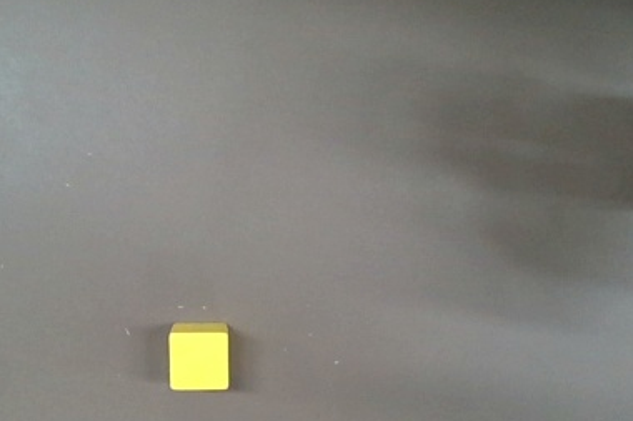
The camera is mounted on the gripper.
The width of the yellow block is 50 mm.
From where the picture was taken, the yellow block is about 541 mm away.
